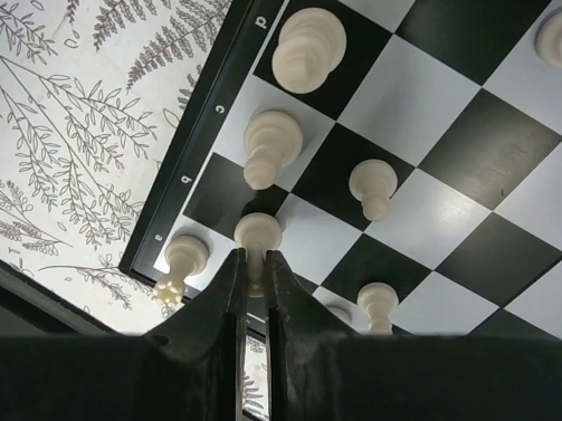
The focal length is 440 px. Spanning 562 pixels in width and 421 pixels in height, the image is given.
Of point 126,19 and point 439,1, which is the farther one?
point 126,19

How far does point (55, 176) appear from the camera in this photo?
191 mm

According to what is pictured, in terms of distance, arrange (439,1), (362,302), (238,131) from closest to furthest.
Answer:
(439,1) < (238,131) < (362,302)

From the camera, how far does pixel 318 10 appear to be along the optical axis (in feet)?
0.41

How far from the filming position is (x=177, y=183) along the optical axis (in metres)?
0.17

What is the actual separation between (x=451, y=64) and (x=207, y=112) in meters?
0.08

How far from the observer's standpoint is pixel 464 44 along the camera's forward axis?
0.422ft

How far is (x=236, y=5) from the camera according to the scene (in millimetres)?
132

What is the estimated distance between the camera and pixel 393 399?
32 mm

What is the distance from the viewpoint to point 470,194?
153mm

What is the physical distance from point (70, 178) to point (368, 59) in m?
0.14

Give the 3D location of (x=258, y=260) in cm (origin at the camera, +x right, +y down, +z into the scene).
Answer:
(-0.8, 1.7, 15.3)

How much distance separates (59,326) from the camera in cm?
24.6

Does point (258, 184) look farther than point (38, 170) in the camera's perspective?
No

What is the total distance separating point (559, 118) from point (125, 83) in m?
0.15

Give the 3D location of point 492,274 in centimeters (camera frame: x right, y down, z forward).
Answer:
(7.9, 2.4, 16.8)

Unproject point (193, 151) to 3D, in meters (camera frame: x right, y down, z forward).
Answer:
(-0.032, -0.022, 0.158)

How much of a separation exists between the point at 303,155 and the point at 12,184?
14.0cm

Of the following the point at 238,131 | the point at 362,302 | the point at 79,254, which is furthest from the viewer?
the point at 79,254

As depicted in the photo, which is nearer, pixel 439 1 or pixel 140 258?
pixel 439 1

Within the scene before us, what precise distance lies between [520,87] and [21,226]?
0.22 meters

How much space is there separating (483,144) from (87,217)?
0.550 ft

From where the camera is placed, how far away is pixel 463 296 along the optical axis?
175 mm
